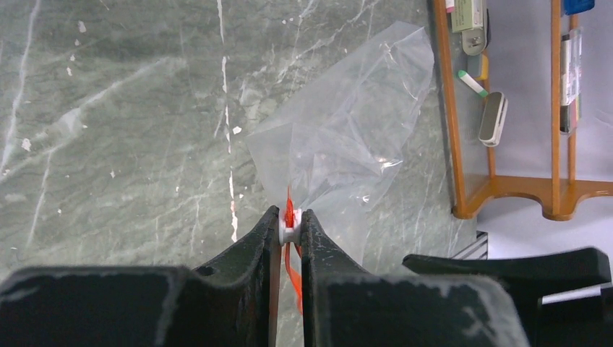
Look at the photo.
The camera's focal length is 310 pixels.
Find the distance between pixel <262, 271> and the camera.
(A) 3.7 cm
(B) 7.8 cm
B
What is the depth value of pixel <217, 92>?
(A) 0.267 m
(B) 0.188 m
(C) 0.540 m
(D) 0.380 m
A
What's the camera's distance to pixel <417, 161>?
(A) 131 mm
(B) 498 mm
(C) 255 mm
B
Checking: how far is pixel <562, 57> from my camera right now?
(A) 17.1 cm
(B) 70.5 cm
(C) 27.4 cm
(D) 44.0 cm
D
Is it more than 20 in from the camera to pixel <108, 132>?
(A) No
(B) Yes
A
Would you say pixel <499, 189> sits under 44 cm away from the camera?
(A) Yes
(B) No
B
